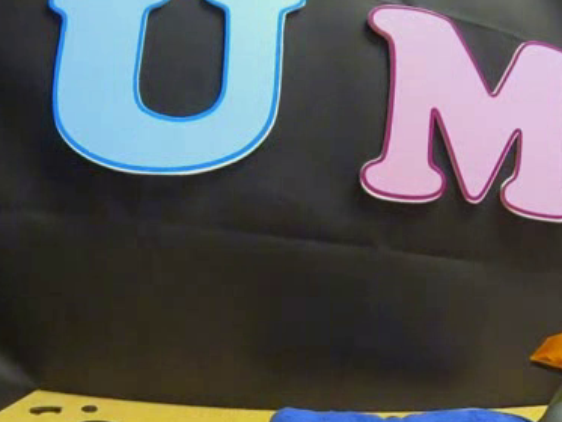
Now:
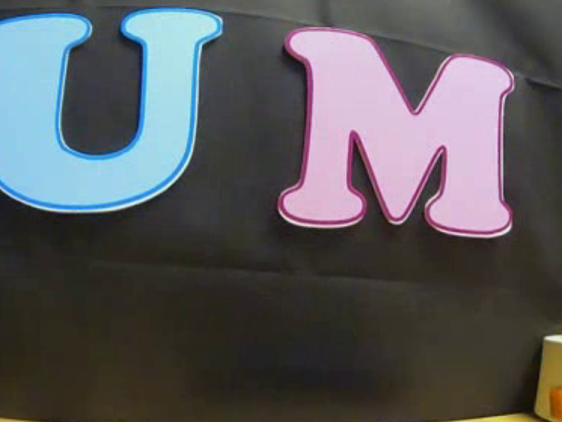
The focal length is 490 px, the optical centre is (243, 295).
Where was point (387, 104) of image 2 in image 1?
[467, 84]
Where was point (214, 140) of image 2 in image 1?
[296, 110]
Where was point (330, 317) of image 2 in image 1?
[405, 295]
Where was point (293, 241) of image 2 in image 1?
[371, 215]
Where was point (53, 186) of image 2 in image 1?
[129, 146]
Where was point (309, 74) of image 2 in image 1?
[392, 50]
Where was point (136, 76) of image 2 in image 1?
[218, 41]
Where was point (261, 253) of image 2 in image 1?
[338, 226]
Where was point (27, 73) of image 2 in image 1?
[104, 32]
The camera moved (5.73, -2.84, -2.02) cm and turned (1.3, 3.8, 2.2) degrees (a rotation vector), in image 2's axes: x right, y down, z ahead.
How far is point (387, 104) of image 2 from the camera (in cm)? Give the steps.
In image 1: (467, 84)
Lens distortion: too large to triangulate
Depth ≈ 63.1 cm
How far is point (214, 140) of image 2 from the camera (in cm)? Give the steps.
In image 1: (296, 110)
Lens distortion: too large to triangulate
Depth ≈ 61.4 cm
